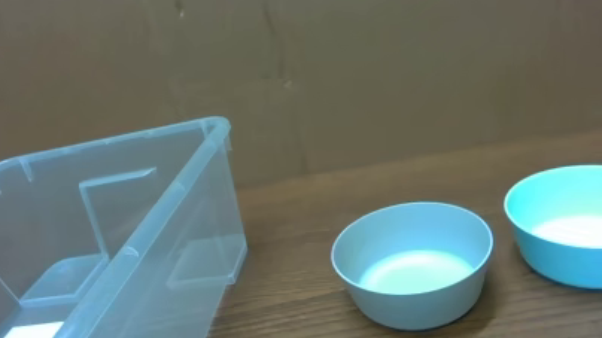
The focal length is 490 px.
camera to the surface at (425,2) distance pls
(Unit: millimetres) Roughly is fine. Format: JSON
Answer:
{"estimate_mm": 542}
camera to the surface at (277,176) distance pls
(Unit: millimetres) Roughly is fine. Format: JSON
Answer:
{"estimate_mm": 654}
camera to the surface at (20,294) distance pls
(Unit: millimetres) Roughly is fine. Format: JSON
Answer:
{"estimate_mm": 496}
